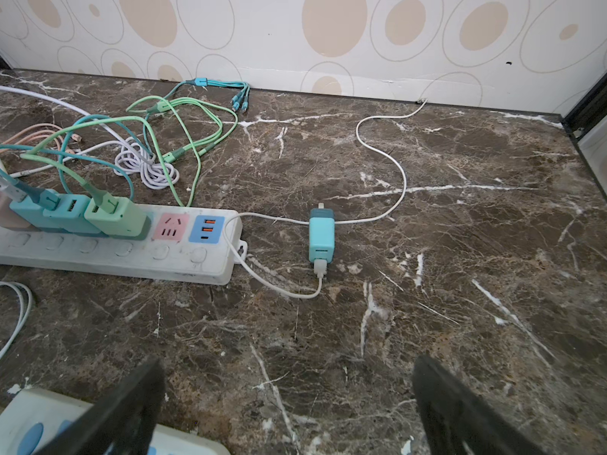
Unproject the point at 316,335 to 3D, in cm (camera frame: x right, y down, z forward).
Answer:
(1.2, 9.9, 25.2)

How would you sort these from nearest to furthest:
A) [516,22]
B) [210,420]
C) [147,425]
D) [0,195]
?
[147,425]
[210,420]
[0,195]
[516,22]

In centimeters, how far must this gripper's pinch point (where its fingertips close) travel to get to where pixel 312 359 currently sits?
16.1

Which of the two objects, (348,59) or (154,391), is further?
(348,59)

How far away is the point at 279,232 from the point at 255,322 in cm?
10.3

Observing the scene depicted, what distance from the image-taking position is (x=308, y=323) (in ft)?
0.844

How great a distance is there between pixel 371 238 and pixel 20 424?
1.153 ft

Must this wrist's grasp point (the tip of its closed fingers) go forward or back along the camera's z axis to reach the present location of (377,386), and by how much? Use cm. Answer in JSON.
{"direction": "forward", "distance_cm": 13.7}

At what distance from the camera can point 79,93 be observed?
18.58 inches

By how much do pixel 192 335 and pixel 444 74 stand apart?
21.01 inches

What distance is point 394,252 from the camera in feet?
0.987

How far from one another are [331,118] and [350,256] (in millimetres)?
245

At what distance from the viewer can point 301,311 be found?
0.264 meters

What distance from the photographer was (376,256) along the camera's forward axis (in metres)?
0.298

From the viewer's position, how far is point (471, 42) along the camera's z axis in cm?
41.0

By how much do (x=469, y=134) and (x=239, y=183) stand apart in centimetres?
35.9

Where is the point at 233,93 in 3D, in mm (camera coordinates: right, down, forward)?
(-134, -235, 469)

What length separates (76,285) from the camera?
10.74 inches

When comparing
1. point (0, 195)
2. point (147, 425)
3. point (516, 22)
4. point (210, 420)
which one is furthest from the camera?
point (516, 22)

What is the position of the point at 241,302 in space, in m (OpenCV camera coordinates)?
(-0.066, 0.075, 0.267)

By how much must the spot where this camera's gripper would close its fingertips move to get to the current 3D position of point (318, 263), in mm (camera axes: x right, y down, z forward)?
(22, -13, 181)

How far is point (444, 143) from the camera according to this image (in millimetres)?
398

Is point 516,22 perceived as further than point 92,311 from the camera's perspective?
Yes

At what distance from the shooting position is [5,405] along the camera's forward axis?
0.214m

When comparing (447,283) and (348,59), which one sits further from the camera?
(348,59)

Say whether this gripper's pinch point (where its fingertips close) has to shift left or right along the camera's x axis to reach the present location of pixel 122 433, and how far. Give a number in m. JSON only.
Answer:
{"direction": "left", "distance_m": 0.046}

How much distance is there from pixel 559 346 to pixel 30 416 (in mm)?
458
